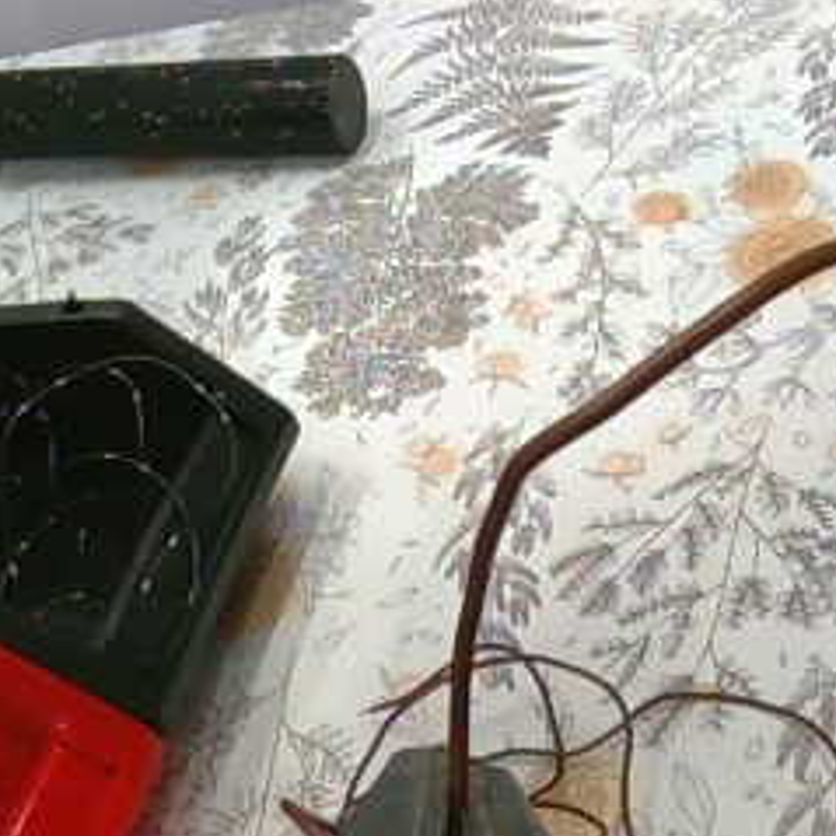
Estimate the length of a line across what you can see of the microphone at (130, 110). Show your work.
Physical size ≈ 3.8 cm
Edges: (130, 67), (131, 158)
Apparent size = √((131 − 130)² + (158 − 67)²) = 91 px
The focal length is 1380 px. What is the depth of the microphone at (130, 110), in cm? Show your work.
Distance from the camera = focal length × physical size / apparent size = 1380 × 3.8 / 91 = 57.6 cm
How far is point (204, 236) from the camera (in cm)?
56.9
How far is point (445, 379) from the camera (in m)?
0.478
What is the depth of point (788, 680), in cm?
36.9
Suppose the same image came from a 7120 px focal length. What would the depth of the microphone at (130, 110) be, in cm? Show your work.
Distance from the camera = focal length × physical size / apparent size = 7120 × 3.8 / 91 = 297.3 cm
